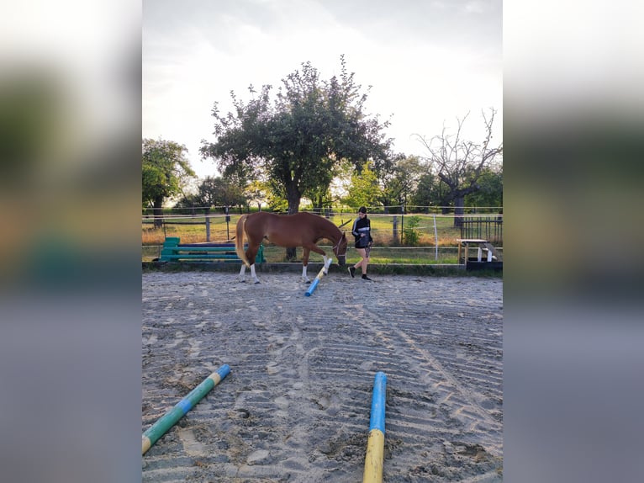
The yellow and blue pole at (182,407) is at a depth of 4.346 m.
